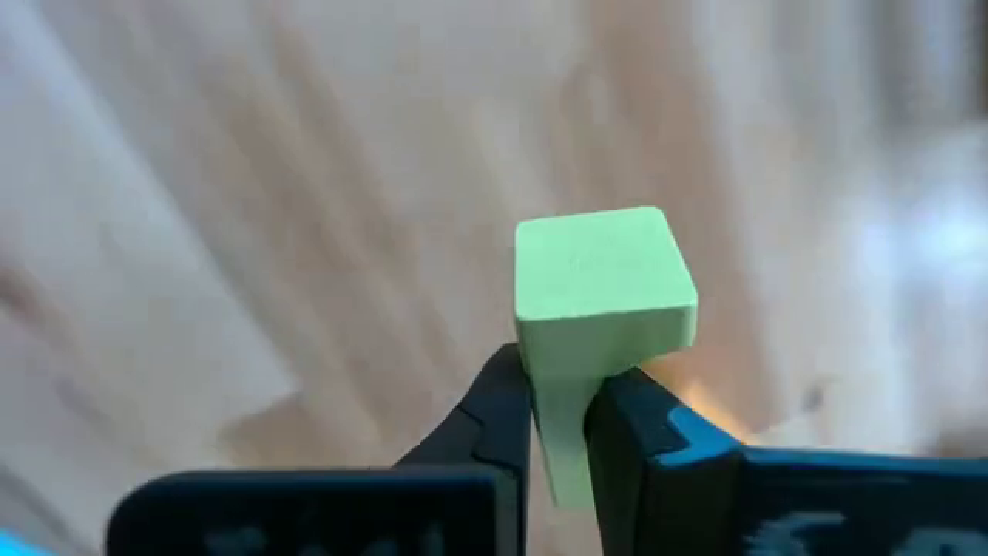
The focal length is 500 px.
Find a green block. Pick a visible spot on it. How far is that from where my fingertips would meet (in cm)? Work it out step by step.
Where the fingertips would meet: at (552, 365), depth ≈ 10.9 cm
Green block: at (601, 309), depth ≈ 7.8 cm
Ahead = object depth - fingertip depth = 7.8 - 10.9 = -3.1 cm
Right of the fingertips ≈ 0.5 cm
Down from the fingertips ≈ -1.4 cm
Straight-line distance = sqrt(ahead^2 + right^2 + down^2) = sqrt((-3.1)^2 + 0.5^2 + (-1.4)^2) = 3.4 cm
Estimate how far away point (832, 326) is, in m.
0.207
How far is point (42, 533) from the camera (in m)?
0.161
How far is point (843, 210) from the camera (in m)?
0.193
